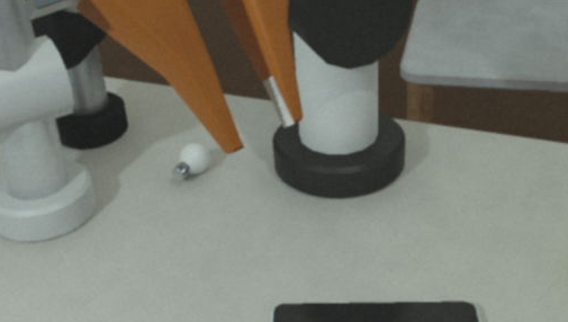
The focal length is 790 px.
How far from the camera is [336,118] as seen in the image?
0.74 metres

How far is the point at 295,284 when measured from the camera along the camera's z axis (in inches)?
25.76

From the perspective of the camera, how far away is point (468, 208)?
72.9 cm

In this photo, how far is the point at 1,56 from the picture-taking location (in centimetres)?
65.2

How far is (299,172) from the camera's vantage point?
2.464 feet

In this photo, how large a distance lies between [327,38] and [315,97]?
3.06 inches

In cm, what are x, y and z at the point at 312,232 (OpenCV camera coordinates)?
(2.5, 6.4, 71.3)

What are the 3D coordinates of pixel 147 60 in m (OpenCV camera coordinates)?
(-0.051, -0.038, 0.296)

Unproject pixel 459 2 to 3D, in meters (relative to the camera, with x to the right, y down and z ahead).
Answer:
(0.395, -0.356, 1.767)

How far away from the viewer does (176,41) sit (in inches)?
11.07

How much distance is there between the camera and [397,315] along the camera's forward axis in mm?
604

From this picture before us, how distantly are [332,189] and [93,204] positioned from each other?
22.8 centimetres

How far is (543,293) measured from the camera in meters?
0.63

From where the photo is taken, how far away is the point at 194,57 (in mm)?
285
